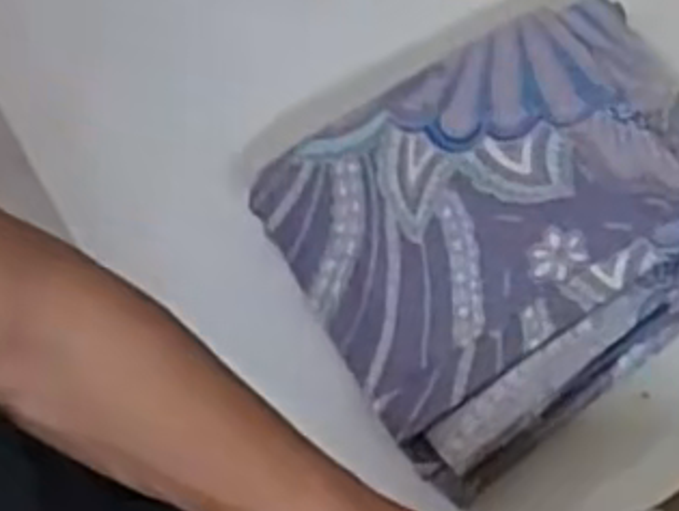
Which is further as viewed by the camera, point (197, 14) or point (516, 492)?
point (197, 14)

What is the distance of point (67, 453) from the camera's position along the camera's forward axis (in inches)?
19.78

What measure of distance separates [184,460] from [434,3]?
0.46 meters

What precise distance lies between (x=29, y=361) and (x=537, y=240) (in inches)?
15.30

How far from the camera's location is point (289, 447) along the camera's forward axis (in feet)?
1.76

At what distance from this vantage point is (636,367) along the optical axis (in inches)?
30.11

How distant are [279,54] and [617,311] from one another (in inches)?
11.93

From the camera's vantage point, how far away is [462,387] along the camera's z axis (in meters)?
0.76

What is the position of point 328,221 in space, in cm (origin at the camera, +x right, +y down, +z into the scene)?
(-0.6, -2.0, 78.0)

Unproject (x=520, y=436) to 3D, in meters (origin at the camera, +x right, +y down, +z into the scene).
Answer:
(0.104, 0.104, 0.744)

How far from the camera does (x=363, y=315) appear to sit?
2.574 ft

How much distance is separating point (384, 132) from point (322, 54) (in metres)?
0.13

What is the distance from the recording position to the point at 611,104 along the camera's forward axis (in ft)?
2.60

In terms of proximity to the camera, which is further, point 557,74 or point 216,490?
point 557,74

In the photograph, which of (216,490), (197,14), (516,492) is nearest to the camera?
(216,490)

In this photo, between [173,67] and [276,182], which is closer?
[276,182]

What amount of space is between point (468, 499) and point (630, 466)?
0.10 metres

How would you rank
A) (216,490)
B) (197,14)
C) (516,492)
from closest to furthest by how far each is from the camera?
1. (216,490)
2. (516,492)
3. (197,14)

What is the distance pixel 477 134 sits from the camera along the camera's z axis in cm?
79.9

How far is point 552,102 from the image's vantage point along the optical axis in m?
0.79

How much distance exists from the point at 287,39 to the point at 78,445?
468mm

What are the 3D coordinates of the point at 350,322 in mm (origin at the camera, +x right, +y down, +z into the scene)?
(7, 40, 789)

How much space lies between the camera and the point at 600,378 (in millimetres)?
753
